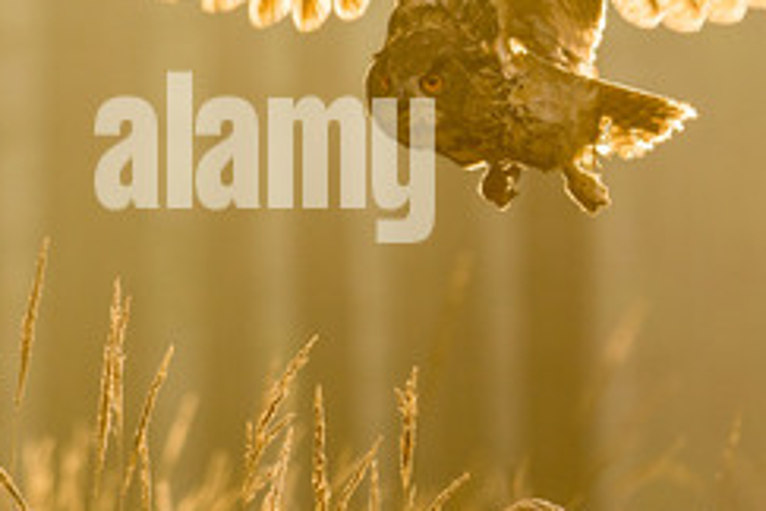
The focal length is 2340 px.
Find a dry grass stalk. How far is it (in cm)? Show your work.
Position in the image: (29, 323)
Opposite edges: (17, 405), (45, 238)
Span in pixels = √((45 − 17)² + (405 − 238)²) = 169 px
True span ≈ 27.9 cm
Distance = focal length × true span ÷ span in pixels = 2340 × 27.9 ÷ 169 = 386.3 cm
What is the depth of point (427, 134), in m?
4.068
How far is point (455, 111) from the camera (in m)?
4.064
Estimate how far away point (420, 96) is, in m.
4.057
